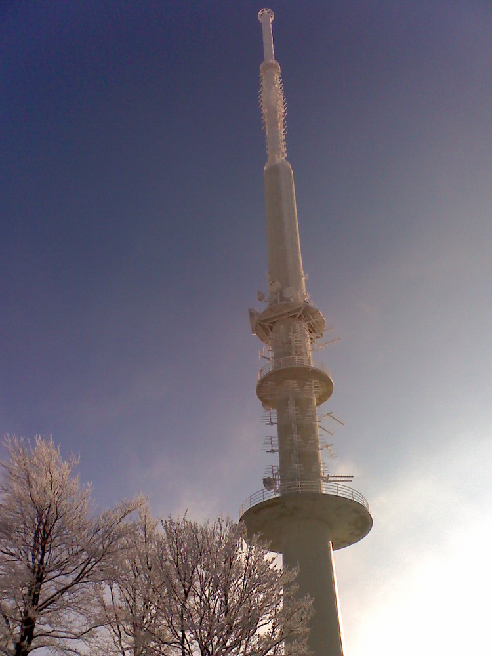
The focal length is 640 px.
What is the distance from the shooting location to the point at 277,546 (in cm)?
4403

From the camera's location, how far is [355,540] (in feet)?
147

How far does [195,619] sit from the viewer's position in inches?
998

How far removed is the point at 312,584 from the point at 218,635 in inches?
633

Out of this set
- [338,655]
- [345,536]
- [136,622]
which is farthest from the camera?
[345,536]

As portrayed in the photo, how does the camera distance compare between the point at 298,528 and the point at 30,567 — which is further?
the point at 298,528

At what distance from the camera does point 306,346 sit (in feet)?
165

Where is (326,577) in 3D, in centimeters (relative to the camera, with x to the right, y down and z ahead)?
(503, 1563, 3981)

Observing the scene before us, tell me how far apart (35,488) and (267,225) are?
3599 centimetres

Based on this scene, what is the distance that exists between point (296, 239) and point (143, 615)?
37729 millimetres

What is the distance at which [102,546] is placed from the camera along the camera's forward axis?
27.6m

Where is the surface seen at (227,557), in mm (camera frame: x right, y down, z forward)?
(-755, 9620, 26609)

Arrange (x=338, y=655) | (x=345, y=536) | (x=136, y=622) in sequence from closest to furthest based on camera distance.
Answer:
(x=136, y=622) → (x=338, y=655) → (x=345, y=536)

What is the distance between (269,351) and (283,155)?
21.7 meters

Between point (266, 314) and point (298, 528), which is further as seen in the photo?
point (266, 314)

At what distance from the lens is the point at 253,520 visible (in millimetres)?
42375

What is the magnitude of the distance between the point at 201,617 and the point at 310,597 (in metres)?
15.8

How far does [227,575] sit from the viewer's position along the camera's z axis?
85.4ft

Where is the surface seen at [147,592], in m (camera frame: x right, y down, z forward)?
(-4.00, 10.76, 25.92)

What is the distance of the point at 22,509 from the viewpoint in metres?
27.0

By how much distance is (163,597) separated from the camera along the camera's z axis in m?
26.0

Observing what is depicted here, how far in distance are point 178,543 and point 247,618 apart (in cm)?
438
